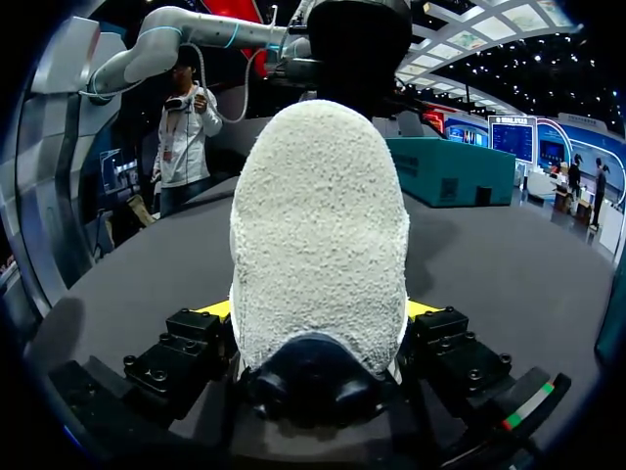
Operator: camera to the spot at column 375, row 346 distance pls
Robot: Maybe 6.1cm.
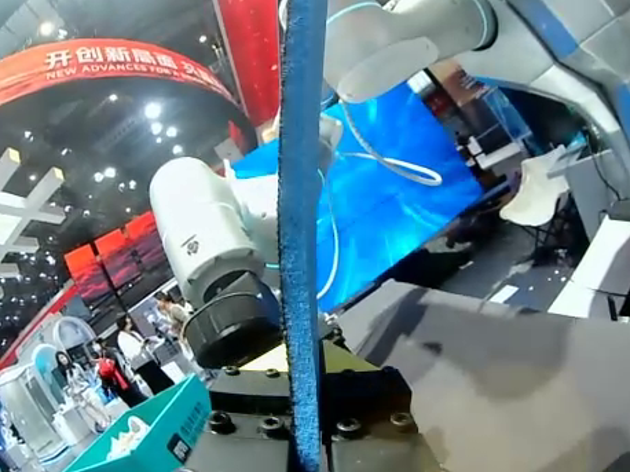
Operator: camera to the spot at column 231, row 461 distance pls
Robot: Maybe 5.2cm.
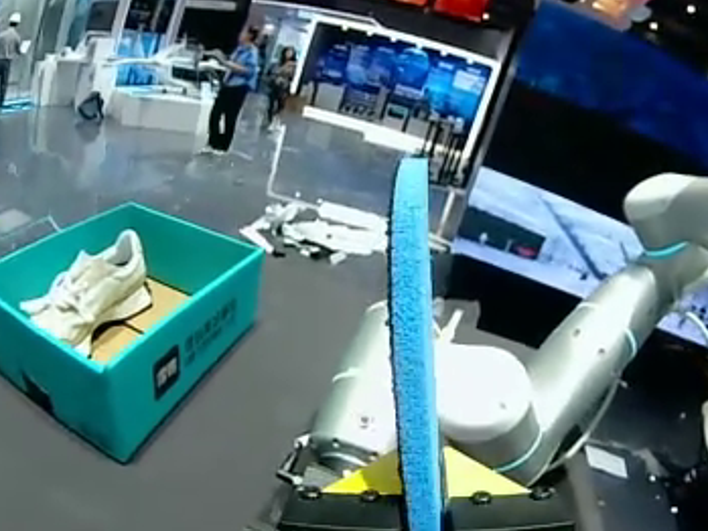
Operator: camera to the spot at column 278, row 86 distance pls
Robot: Maybe 615.5cm.
